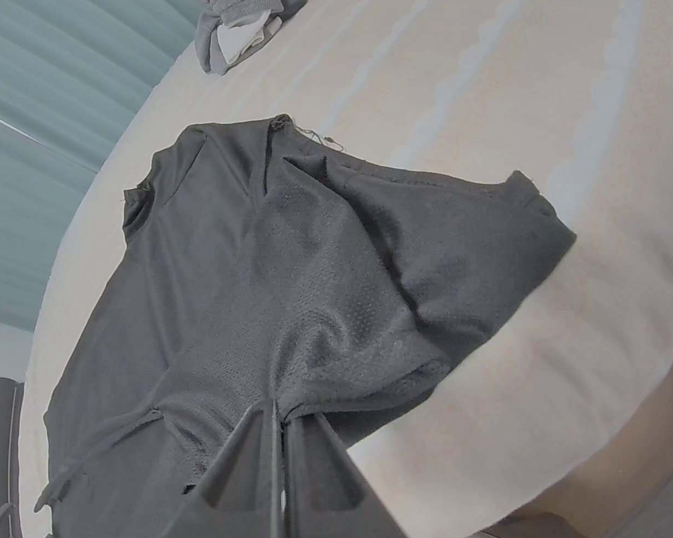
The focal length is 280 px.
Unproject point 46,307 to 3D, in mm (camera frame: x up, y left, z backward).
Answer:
(-158, 1007, -673)

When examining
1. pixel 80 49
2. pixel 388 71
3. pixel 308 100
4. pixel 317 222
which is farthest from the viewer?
pixel 80 49

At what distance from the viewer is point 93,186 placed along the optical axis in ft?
2.823

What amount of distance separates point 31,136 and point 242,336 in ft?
6.048

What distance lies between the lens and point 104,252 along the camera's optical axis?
0.388 m

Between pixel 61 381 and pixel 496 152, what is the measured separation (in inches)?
22.99

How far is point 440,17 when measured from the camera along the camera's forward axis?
0.531 ft

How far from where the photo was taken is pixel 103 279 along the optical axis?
341 millimetres

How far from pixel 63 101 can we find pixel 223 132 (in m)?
1.584

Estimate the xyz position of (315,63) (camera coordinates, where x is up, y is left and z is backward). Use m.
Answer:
(0.187, 0.012, -0.224)

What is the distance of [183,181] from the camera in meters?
0.276

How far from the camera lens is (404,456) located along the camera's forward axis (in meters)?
0.106

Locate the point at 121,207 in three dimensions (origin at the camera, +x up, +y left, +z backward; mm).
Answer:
(115, 395, -424)

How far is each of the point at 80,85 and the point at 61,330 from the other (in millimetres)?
1361

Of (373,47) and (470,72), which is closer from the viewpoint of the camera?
(470,72)

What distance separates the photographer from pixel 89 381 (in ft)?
0.795

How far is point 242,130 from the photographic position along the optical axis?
0.229 m

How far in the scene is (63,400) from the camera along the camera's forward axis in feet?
0.902

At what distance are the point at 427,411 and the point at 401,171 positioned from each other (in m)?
0.108

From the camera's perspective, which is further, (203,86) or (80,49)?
(80,49)

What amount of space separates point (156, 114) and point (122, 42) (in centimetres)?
97.7

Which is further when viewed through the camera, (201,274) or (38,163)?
(38,163)

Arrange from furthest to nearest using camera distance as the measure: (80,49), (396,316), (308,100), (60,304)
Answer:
(80,49), (60,304), (308,100), (396,316)
